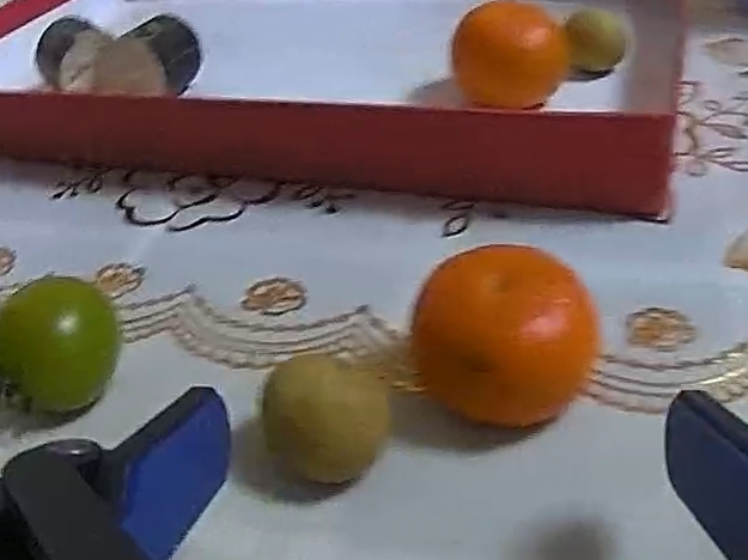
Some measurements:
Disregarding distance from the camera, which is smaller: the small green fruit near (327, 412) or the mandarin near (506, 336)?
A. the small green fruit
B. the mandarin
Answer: A. the small green fruit
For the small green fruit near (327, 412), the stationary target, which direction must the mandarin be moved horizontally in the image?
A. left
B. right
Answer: A. left
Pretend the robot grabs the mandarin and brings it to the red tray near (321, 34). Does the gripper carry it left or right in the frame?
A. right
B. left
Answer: B. left
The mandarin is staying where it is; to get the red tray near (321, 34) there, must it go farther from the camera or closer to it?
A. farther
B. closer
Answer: B. closer
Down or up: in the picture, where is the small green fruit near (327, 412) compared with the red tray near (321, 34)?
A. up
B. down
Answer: B. down
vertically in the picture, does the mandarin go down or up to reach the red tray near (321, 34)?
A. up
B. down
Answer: A. up
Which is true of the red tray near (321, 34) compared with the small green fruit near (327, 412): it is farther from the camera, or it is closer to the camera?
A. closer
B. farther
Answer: B. farther
